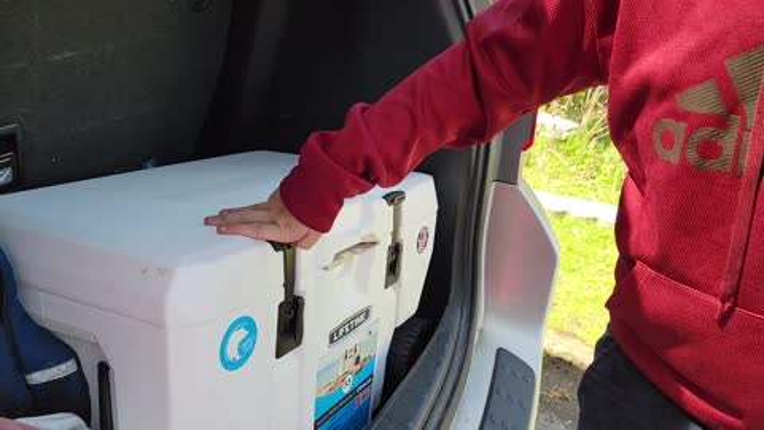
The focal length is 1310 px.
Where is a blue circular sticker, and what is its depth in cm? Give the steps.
Location: (237, 343)
Edges: (228, 370), (250, 317)
Size in the image = sqrt((250 - 228)**2 + (370 - 317)**2) = 57 px
Actual size ~ 7.0 cm
Distance = focal length * actual size / size in the image = 1310 * 7.0 / 57 = 160.9 cm
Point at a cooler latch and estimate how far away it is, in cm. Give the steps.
Location: (288, 306)
Edges: (288, 246), (288, 352)
Size in the image = 352 - 246 = 106 px
Actual size ~ 14.0 cm
Distance = focal length * actual size / size in the image = 1310 * 14.0 / 106 = 173.0 cm
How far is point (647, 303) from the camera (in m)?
1.469
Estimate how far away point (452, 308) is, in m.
2.221
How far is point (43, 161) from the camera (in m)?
1.902
